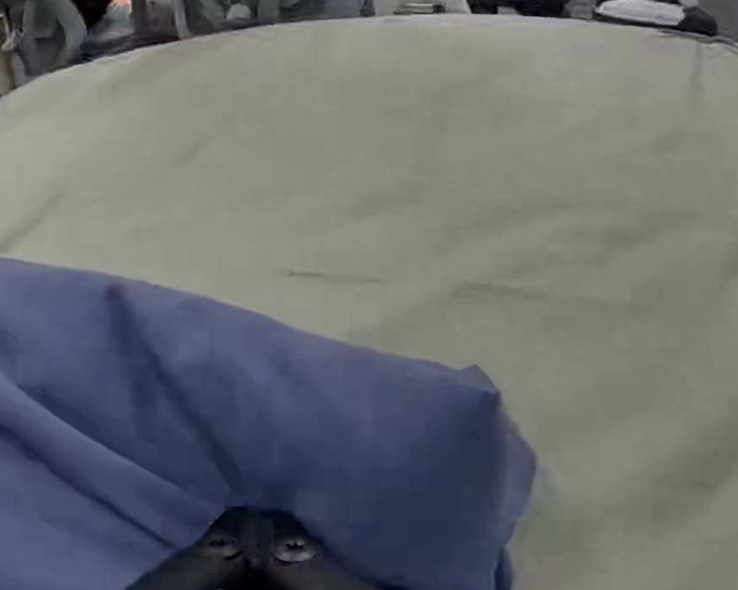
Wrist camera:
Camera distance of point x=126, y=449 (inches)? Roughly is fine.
5 in

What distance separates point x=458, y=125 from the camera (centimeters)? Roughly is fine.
36 cm

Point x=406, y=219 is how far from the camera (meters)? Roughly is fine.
0.26 m

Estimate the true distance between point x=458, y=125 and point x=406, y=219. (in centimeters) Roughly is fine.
15 cm

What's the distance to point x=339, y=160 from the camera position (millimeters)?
324 mm

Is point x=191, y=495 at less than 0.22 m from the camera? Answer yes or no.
yes

